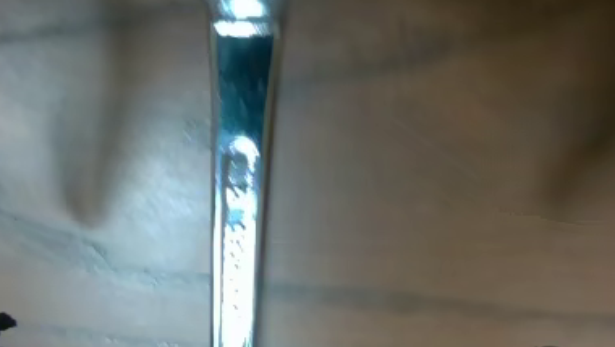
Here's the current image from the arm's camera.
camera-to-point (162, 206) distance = 10.8 cm
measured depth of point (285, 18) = 8.8 cm
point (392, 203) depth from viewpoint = 11.2 cm
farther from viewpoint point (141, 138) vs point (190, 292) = point (190, 292)
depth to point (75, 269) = 11.5 cm
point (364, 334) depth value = 13.3 cm
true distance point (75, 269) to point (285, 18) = 7.4 cm
